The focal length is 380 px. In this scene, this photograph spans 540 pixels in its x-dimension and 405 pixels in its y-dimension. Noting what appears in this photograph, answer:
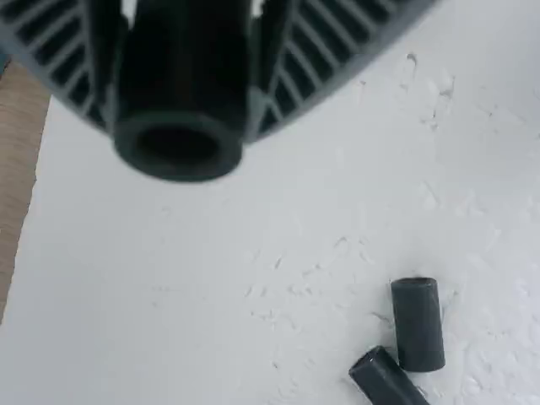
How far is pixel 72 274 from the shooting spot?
292mm

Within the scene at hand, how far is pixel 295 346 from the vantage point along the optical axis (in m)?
0.307

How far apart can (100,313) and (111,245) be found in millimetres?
51

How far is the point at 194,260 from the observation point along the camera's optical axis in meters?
0.310

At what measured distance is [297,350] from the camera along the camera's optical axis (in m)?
0.306

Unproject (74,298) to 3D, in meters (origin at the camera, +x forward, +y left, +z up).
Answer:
(0.289, 0.143, -0.076)

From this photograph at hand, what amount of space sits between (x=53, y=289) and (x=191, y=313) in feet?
0.341

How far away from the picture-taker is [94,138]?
0.316 metres

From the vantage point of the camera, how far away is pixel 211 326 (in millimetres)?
300

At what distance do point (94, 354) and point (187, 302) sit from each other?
0.246ft

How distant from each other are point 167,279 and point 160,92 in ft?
0.822

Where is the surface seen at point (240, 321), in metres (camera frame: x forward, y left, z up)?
(0.305, 0.020, -0.099)

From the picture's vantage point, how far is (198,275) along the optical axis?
1.010ft

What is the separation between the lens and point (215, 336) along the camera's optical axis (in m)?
0.299

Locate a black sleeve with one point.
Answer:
[179, 110]
